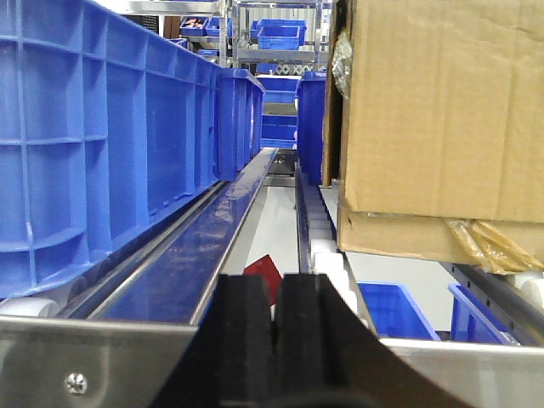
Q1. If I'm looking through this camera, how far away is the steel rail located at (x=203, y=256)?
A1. about 28.0 cm

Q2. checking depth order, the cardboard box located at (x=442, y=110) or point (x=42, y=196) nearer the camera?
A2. point (x=42, y=196)

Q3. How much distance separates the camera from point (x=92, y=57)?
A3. about 24.7 cm

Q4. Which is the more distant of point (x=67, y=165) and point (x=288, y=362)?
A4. point (x=67, y=165)

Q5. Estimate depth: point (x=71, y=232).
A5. about 24.6 cm

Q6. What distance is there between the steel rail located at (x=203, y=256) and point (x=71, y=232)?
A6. about 8.1 cm

